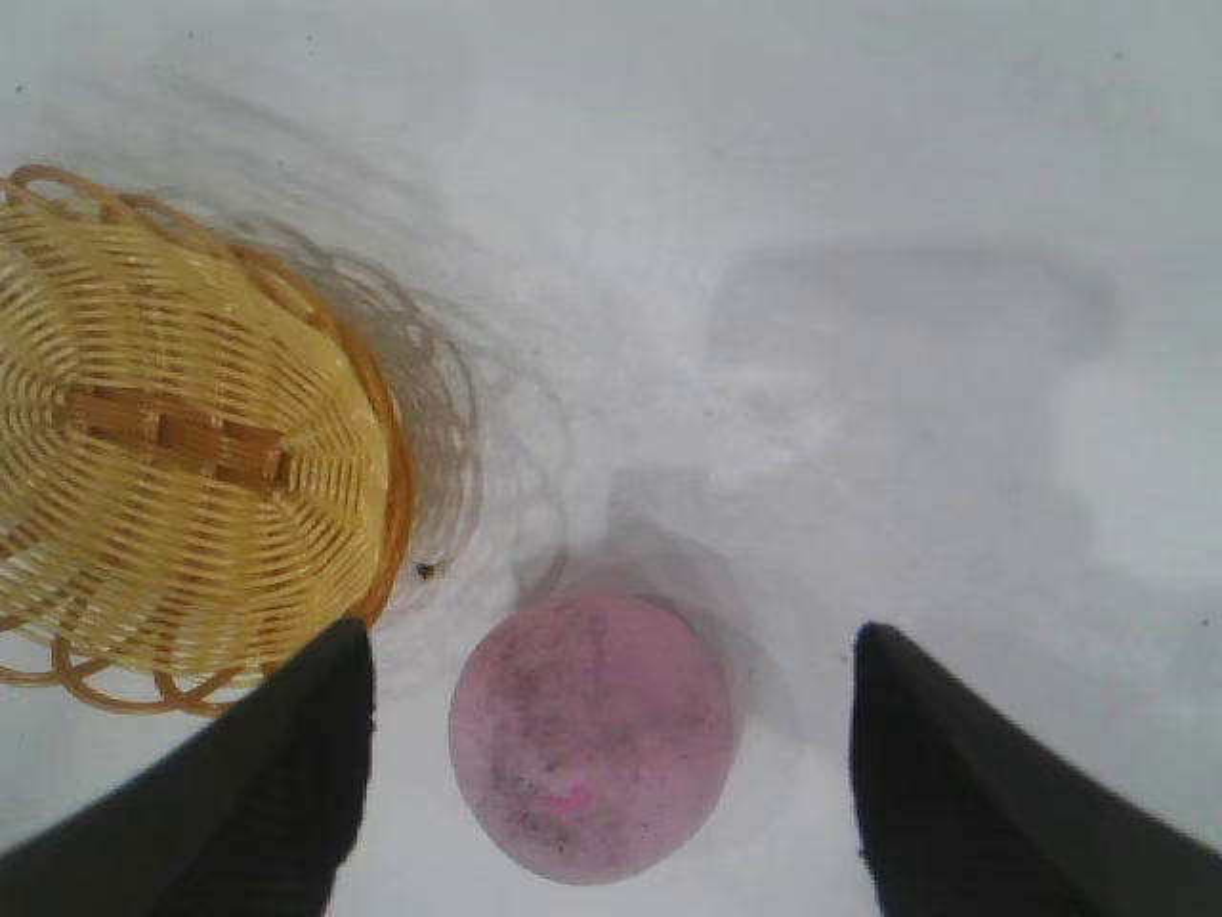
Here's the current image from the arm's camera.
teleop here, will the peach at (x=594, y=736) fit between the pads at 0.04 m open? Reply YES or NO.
NO
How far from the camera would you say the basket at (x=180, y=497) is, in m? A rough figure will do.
0.26 m
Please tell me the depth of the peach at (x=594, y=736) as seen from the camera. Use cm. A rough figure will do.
20 cm
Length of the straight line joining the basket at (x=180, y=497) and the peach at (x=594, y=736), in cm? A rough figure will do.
14 cm
